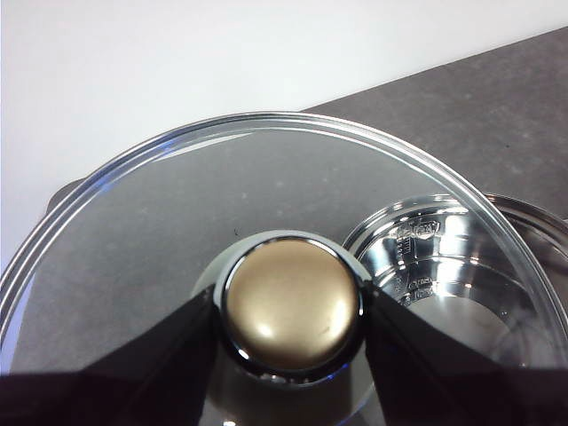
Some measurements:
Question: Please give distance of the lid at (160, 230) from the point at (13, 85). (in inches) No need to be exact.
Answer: 13 in

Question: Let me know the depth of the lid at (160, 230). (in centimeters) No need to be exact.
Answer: 68 cm

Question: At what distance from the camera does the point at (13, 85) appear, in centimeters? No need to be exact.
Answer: 66 cm

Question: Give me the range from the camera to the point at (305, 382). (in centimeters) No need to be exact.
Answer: 10 cm

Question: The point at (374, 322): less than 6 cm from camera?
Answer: no

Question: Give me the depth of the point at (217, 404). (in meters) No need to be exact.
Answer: 0.11 m

